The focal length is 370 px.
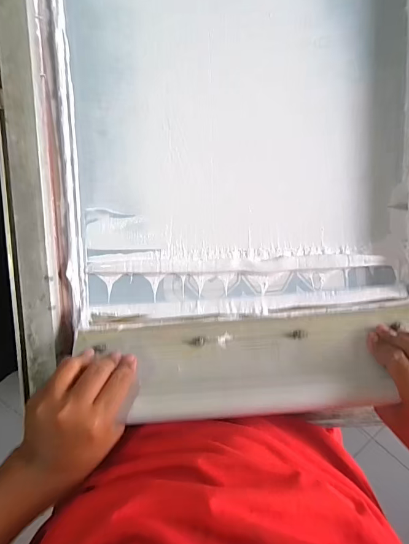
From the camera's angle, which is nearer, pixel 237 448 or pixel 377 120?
pixel 237 448

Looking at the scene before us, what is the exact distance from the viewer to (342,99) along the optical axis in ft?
1.30

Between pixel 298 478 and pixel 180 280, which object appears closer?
pixel 298 478

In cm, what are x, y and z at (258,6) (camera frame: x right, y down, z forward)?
(5.5, -27.3, 39.0)

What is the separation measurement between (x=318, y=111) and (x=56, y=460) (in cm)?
42.4

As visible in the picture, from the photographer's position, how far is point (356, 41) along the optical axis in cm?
38.4

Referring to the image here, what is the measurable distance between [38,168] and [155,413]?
261 millimetres

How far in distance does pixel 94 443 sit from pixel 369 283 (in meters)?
0.32

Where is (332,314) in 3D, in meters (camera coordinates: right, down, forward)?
(0.134, 0.044, 0.386)

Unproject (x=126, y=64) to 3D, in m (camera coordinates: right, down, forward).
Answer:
(-0.081, -0.215, 0.393)

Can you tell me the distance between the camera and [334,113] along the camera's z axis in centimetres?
39.8

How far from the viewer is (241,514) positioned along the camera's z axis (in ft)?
0.86

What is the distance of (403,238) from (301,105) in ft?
0.60

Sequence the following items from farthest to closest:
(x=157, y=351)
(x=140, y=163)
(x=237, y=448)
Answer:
(x=140, y=163), (x=157, y=351), (x=237, y=448)

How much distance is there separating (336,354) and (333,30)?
32.9 centimetres

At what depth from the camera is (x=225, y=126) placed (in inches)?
15.97

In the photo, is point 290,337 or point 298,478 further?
point 290,337

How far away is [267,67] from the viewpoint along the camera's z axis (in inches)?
15.67

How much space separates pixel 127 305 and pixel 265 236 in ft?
0.56

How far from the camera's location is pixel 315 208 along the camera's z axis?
406mm

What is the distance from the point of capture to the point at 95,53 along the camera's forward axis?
1.275ft

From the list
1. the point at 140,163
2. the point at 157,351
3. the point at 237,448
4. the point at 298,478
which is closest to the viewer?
the point at 298,478

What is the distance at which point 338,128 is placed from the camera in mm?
399
